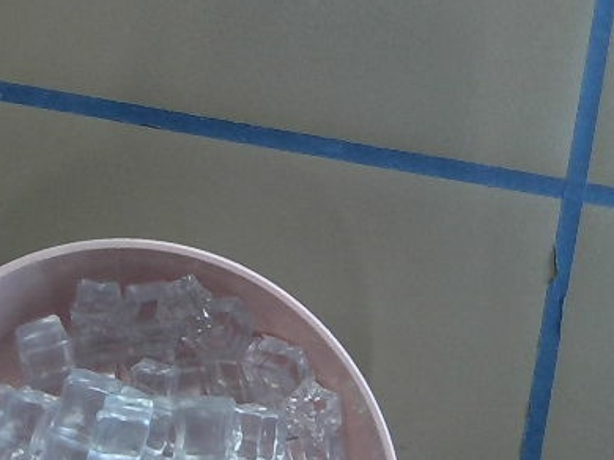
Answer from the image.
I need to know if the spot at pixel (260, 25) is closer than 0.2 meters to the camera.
Nope
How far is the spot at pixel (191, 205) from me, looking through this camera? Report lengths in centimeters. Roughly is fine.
The distance from the camera to the spot at pixel (191, 205) is 36 centimeters.
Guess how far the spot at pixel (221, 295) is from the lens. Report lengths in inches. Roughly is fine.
The depth of the spot at pixel (221, 295) is 12 inches.
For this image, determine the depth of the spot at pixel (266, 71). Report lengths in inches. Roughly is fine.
From the lens, the spot at pixel (266, 71) is about 14 inches away.
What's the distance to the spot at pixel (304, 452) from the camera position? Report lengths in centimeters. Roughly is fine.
Seen from the camera, the spot at pixel (304, 452) lies at a depth of 31 centimeters.
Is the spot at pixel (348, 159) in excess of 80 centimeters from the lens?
Nope
